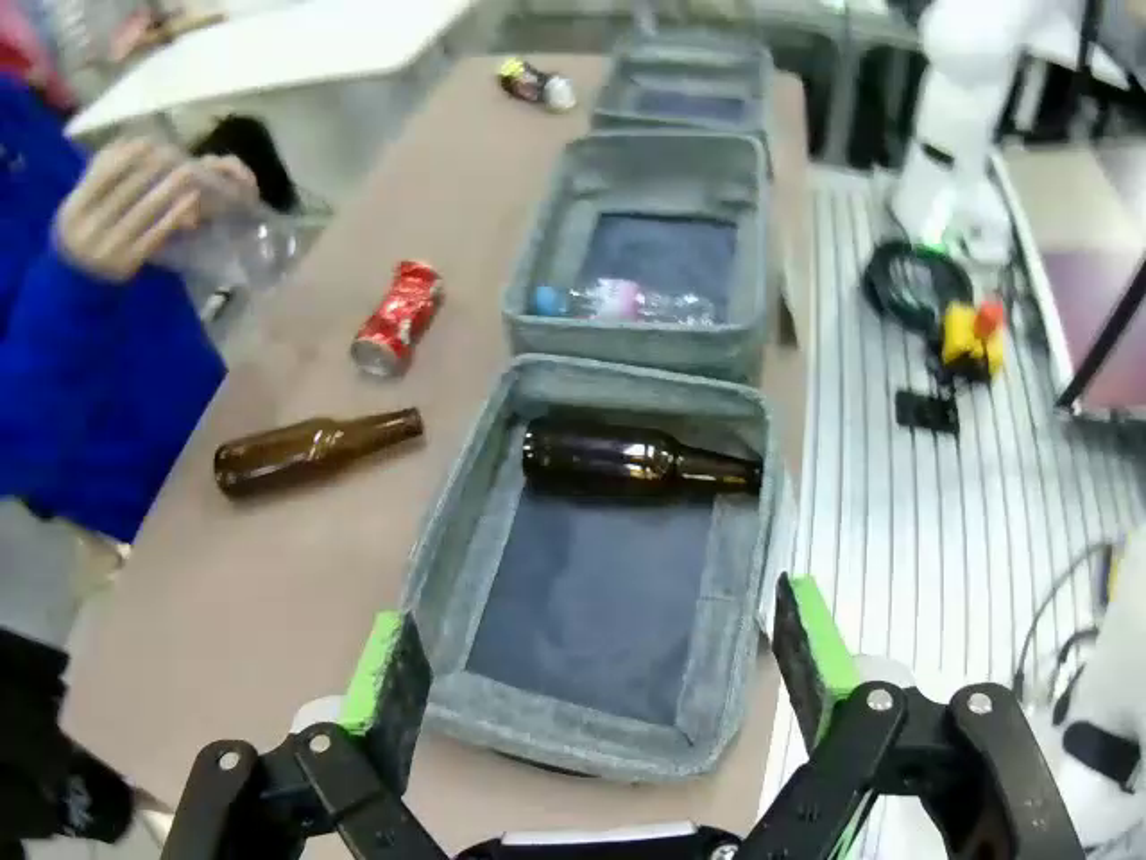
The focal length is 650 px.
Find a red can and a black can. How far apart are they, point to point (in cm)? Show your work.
Red can: at (396, 319), depth ≈ 61.2 cm
Black can: at (536, 83), depth ≈ 86.6 cm
Gap in the image plane ≈ 42.9 cm
Depth gap = 86.6 - 61.2 = 25.4 cm
Straight-line distance = √(gap in the image plane² + depth gap²) = √(42.9² + 25.4²) = 49.9 cm
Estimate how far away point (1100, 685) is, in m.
0.274
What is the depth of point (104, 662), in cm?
46.6
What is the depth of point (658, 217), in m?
0.714
